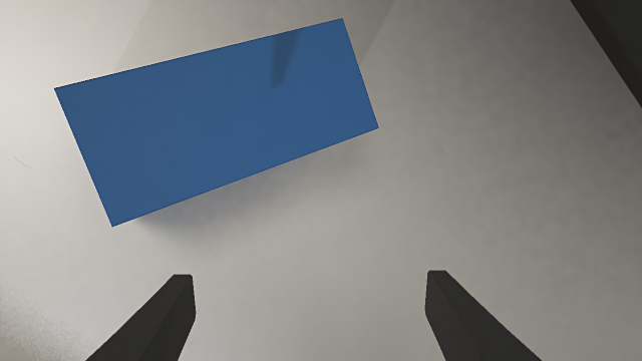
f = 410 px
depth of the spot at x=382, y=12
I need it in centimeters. The spot at x=382, y=12 sits about 30.5 centimeters away.
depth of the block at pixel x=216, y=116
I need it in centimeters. The block at pixel x=216, y=116 sits about 17.7 centimeters away.
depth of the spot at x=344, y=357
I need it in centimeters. The spot at x=344, y=357 sits about 28.8 centimeters away.
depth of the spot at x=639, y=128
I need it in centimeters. The spot at x=639, y=128 sits about 41.7 centimeters away.
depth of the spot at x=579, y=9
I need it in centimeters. The spot at x=579, y=9 sits about 57.7 centimeters away.
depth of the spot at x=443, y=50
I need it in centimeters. The spot at x=443, y=50 sits about 32.6 centimeters away.
